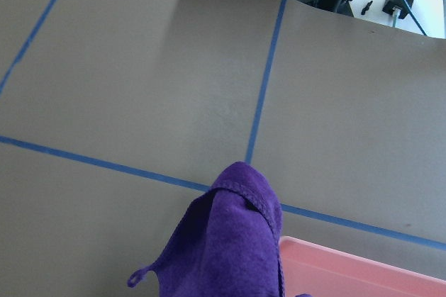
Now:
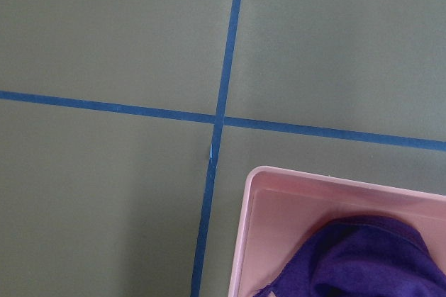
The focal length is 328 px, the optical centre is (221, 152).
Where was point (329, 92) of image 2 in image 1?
[322, 186]
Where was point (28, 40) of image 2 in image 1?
[93, 113]
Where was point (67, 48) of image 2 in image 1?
[125, 125]
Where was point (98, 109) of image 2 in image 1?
[145, 176]
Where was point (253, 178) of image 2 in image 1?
[279, 245]
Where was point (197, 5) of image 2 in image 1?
[230, 109]
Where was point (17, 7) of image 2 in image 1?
[87, 87]
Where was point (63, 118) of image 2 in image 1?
[115, 180]
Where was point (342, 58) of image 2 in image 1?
[332, 163]
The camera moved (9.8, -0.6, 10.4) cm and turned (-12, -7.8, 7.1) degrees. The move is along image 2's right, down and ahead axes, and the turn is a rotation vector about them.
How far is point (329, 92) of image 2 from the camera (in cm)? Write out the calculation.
In image 1: (322, 186)
Lens distortion: small
Corrected for the turn = (322, 186) rotated by (12, 7.8, -7.1) degrees = (373, 101)
Shift in x = 373 - 329 = 44 px
Pixels from centre = 373 - 221 = 152 px
Depth = (focal length · move right - pixels from centre · move ahead) / shift = (328 · 9.8 - 152 · 10.4) / 44 = (3214.4 - 1580.8) / 44 = 1633.6 / 44 = 37.1 cm
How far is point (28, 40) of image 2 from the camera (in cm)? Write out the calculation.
In image 1: (93, 113)
Lens distortion: small
Corrected for the turn = (93, 113) rotated by (12, 7.8, -7.1) degrees = (130, 58)
Shift in x = 130 - 28 = 102 px
Pixels from centre = 130 - 221 = -91 px
Depth = (focal length · move right - pixels from centre · move ahead) / shift = (328 · 9.8 - (-91) · 10.4) / 102 = (3214.4 - (-946.4)) / 102 = 4160.8 / 102 = 40.8 cm
